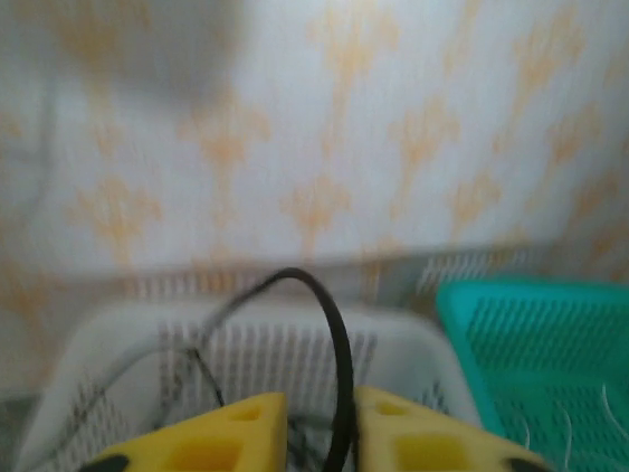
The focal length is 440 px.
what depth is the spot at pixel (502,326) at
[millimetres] about 403 mm
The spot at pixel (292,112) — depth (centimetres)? about 28.0 cm
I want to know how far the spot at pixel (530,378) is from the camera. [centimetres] about 43.3 cm
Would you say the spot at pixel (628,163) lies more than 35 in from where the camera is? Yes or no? no
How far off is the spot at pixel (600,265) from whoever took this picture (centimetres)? about 52.4 cm
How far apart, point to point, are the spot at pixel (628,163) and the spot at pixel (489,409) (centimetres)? about 27.9 cm
